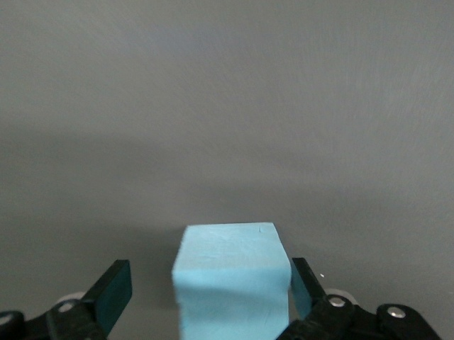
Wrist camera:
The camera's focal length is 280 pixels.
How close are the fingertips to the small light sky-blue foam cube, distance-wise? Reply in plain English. Distance is 0.025 m.
